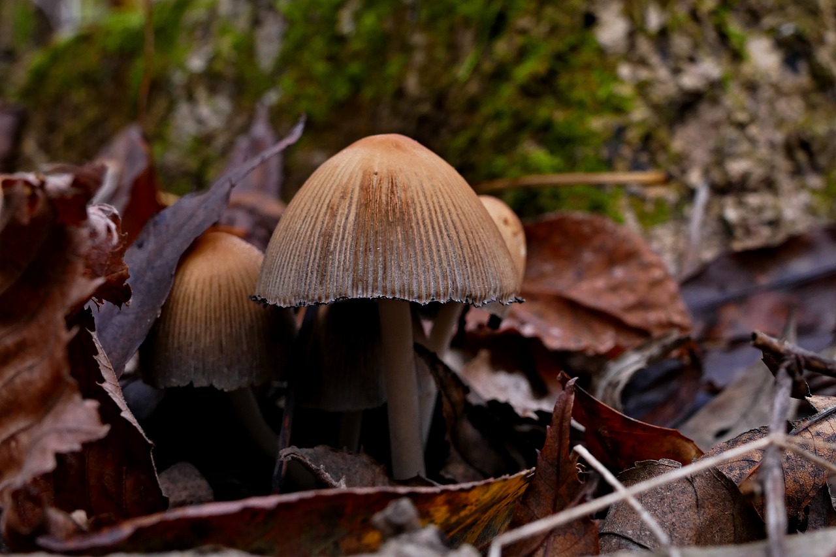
> Which has the larger depth value, the dead leaf at 309,521 or the brown leaf at 166,258?
brown leaf
> So how far away from us is the twig at 615,497 in this picture in inches? Roughly is fine. Number only.
5
> Could you tell me how far apart the dead leaf at 309,521 and the brown leaf at 166,258 really are in inches? Roughly is fine. Number only.
2
> Would a 0.9 in slot accommodate the mushroom at 388,256 widthwise? Answer yes or no.
No
> The mushroom at 388,256 is how far from the camera in inches? Roughly is fine. Number only.
5
